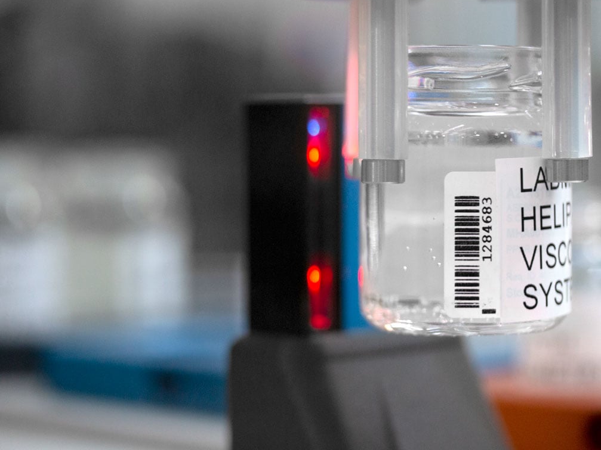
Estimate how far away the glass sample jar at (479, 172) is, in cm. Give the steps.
Opposite edges: (464, 45), (464, 336)
Real size: about 7.4 cm
Size in the image = 336 - 45 = 291 px
Focal length: about 2380 px
Distance = focal length * real size / size in the image = 2380 * 7.4 / 291 = 60.5 cm
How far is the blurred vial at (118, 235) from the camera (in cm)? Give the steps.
Opposite edges: (129, 148), (129, 320)
Real size: about 11.8 cm
Size in the image = 320 - 148 = 172 px
Distance = focal length * real size / size in the image = 2380 * 11.8 / 172 = 163.3 cm
